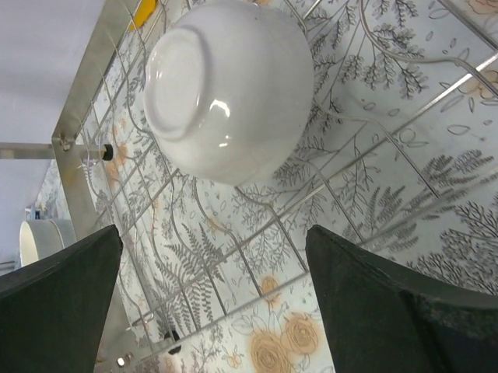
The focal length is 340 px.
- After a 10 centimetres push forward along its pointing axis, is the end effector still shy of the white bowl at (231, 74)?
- No
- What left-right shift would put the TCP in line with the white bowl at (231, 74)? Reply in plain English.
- Relative to the jaws, the side-to-side position of the white bowl at (231, 74) is 0.9 centimetres to the right.
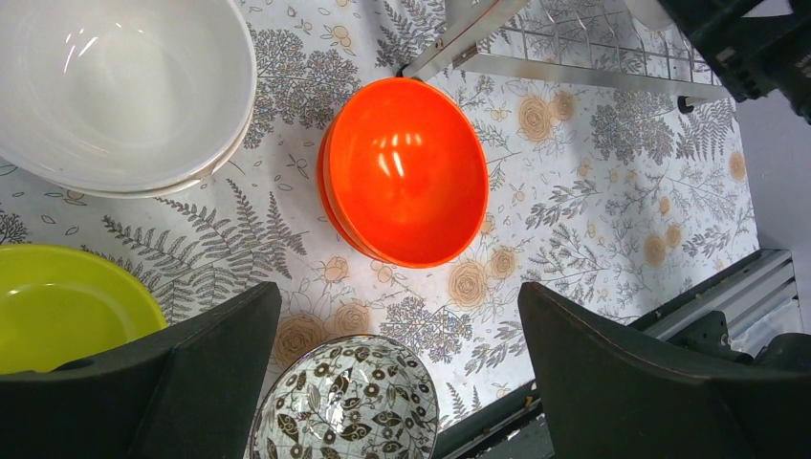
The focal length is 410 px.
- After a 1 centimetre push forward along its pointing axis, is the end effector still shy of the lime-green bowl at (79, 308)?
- Yes
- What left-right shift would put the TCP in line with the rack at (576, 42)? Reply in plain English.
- Relative to the jaws, the side-to-side position of the rack is 17.5 centimetres to the right.
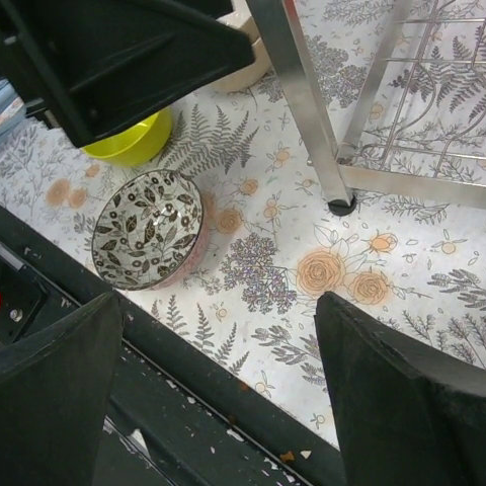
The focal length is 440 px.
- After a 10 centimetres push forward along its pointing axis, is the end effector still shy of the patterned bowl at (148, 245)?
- Yes
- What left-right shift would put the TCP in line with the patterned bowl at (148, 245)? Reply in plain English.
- Relative to the jaws, the side-to-side position of the patterned bowl at (148, 245) is 7.1 centimetres to the left.
